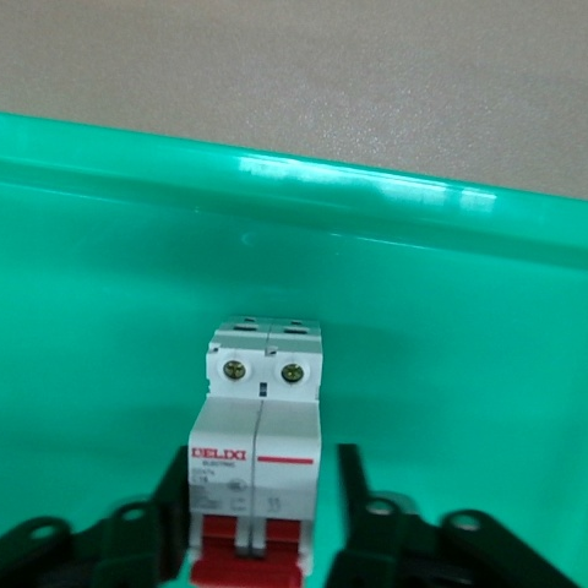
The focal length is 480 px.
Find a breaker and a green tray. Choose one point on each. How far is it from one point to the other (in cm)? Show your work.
Breaker: pixel (255, 440), depth ≈ 13.4 cm
Green tray: pixel (506, 327), depth ≈ 18.2 cm
Offset in the image plane ≈ 9.6 cm
Depth offset = 18.2 − 13.4 = 4.8 cm
Total distance = √(offset in the image plane² + depth offset²) = √(9.6² + 4.8²) = 10.7 cm
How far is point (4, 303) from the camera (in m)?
0.19
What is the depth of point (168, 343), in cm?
18.8
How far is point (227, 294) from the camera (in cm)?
18.3
